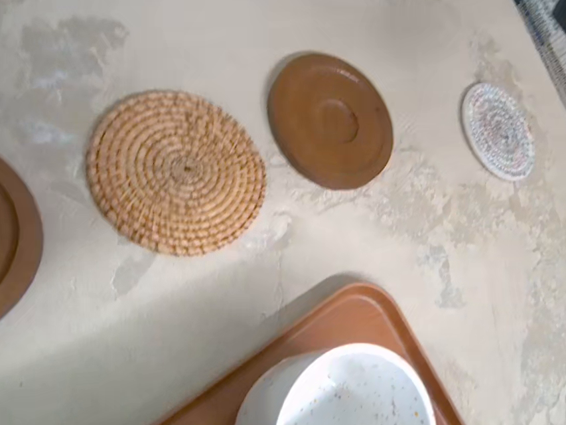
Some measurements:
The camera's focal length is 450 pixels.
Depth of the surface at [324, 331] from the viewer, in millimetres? I'd estimate 317 millimetres.
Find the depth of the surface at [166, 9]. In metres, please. Around 0.361 metres.
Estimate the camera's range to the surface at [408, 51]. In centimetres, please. 43.9 centimetres.
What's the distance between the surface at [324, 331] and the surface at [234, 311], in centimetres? Straight line: 6.3 centimetres.
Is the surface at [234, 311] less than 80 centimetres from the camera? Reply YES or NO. YES
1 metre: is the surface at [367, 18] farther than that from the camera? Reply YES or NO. NO
